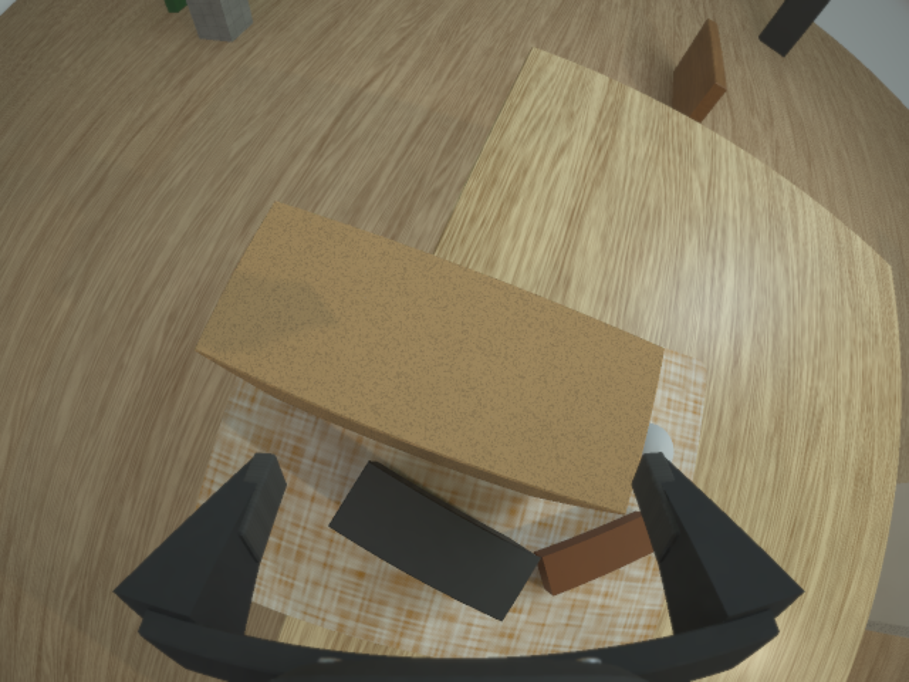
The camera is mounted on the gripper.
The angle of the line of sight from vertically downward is 17 deg.
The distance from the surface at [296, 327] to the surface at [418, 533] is 12 centimetres.
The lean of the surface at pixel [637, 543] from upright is 90 deg.
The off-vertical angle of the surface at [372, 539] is 90 deg.
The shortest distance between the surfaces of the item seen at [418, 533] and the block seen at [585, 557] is 2 centimetres.
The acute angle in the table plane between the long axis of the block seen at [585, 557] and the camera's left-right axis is 16 deg.
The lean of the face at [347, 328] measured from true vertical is 90 deg.
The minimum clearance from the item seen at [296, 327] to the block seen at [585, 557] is 4 centimetres.
